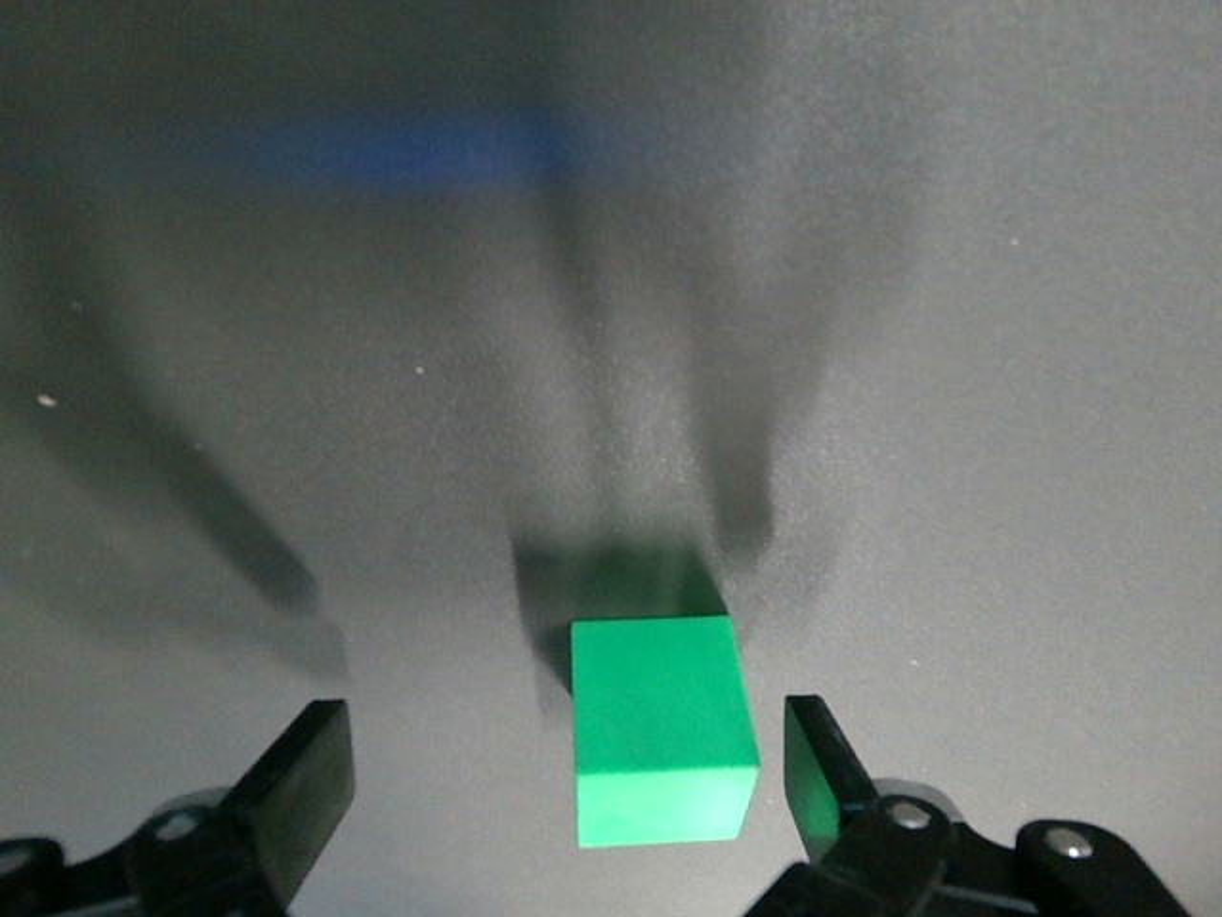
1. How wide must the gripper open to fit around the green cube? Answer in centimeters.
3.5cm
